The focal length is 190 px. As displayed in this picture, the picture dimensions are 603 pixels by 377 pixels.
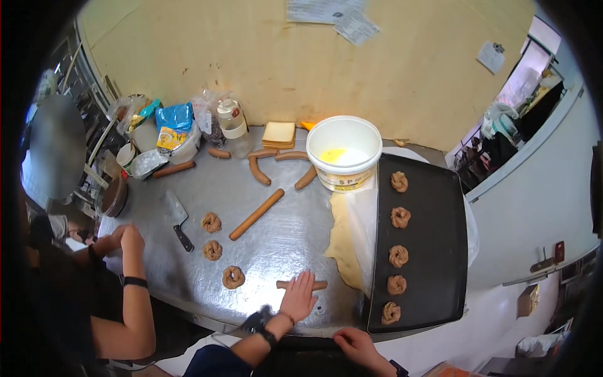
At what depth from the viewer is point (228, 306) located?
0.494 metres

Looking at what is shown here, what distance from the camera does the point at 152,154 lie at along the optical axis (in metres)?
0.702

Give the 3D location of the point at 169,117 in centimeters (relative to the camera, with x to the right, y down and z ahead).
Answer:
(-62.5, -32.1, 63.5)

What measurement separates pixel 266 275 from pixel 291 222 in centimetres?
19.6

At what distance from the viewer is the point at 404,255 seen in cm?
52.2

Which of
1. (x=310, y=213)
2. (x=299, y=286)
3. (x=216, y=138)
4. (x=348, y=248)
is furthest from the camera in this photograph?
(x=216, y=138)

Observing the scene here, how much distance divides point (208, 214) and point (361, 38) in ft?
2.511

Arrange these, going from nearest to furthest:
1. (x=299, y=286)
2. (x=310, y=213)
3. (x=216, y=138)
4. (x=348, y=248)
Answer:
(x=299, y=286) → (x=348, y=248) → (x=310, y=213) → (x=216, y=138)

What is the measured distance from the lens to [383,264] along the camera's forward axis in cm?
53.2

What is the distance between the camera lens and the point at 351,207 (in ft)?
2.010

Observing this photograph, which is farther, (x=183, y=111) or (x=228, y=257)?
(x=183, y=111)

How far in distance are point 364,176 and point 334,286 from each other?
0.361 metres

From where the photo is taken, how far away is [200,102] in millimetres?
608

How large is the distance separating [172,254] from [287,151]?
23.94 inches

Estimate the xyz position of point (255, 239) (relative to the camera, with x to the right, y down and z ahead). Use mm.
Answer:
(-183, 161, 602)

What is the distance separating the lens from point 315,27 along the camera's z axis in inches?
16.54

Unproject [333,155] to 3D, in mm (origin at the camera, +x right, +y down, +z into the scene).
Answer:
(82, -131, 717)

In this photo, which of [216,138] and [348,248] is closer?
[348,248]

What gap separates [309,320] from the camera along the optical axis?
0.494 metres

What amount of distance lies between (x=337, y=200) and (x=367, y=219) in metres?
0.140

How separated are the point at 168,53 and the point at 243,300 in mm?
933

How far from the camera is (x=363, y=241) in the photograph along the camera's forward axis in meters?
0.549
